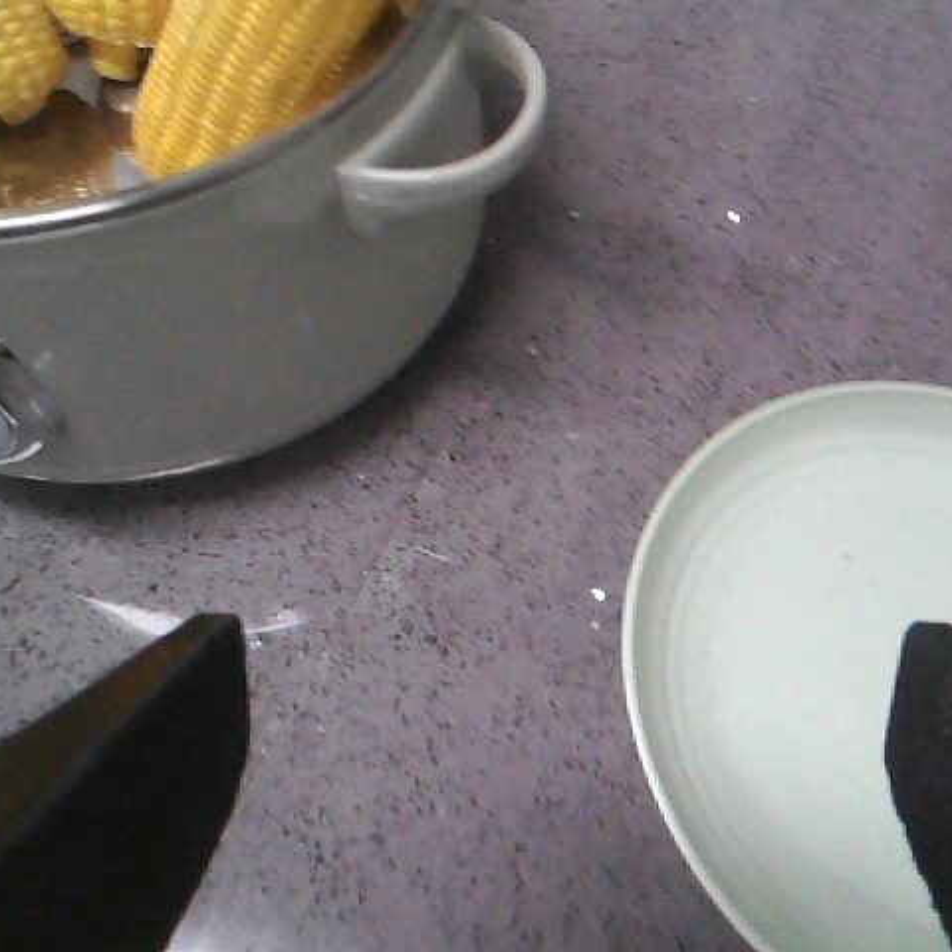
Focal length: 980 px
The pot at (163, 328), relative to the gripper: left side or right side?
Left.
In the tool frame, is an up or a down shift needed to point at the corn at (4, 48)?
Up.
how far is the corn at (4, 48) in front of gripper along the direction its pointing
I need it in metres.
0.229 m.
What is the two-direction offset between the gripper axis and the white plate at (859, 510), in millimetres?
100 mm to the right; 73 mm down.
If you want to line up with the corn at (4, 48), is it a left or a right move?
Left.
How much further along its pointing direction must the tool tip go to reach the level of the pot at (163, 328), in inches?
5.8 in.
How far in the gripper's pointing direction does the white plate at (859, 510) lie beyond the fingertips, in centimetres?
20.8 cm.
